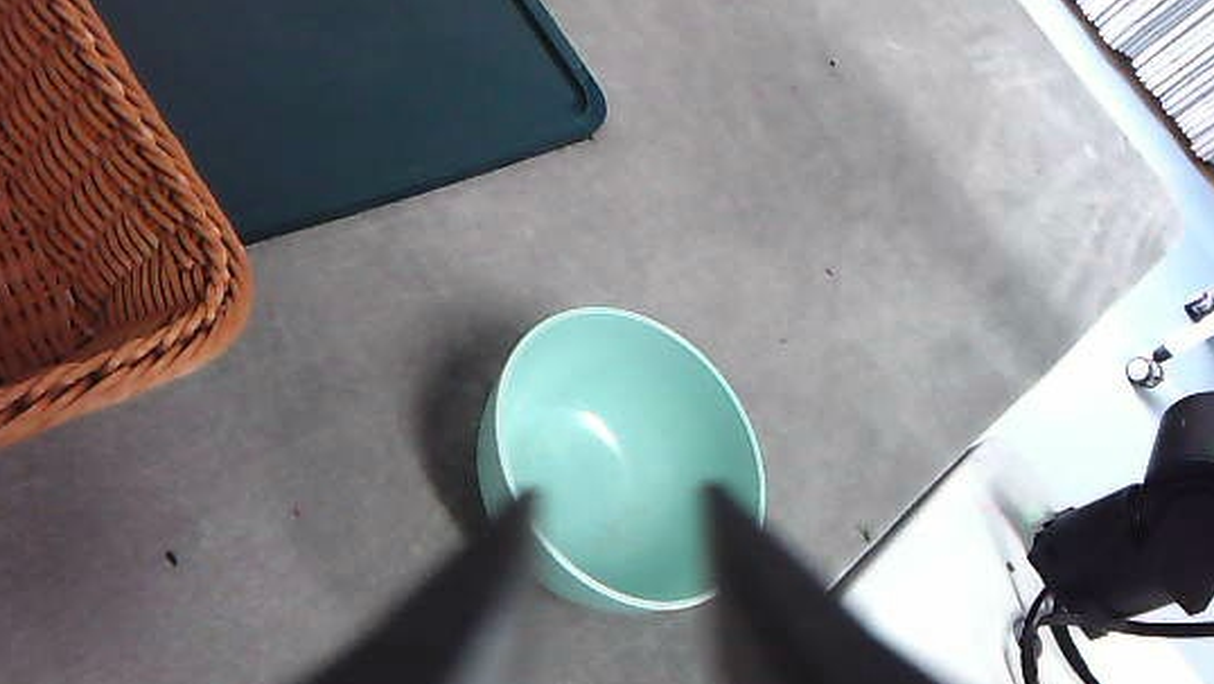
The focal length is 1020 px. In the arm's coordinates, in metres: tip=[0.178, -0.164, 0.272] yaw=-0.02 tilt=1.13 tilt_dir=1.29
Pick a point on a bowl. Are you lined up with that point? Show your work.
Bowl: at (626, 452)
Spot straight below the gripper: below the picture
Gap right in the picture ≈ 0.131 m
Gap up in the picture ≈ 0.169 m
Picture right, in the arm's axes = (cos(yaw), sin(yaw)) = (cos(-0.02), sin(-0.02)) = (1.000, -0.020)
Picture up, in the arm's axes = (-sin(yaw), cos(yaw)) = (0.020, 1.000)
Move = gap right × picture right + gap up × picture up = 0.131 × (1.000, -0.020) + 0.169 × (0.020, 1.000) = (0.134, 0.166) m
Target = tip + move = (0.178, -0.164) + (0.134, 0.166) = (0.312, 0.002) m
Distance to move = √(0.134² + 0.166²) = 0.213 m
Lined up (within 0.02 m)? 0.213 ≥ 0.02, so no
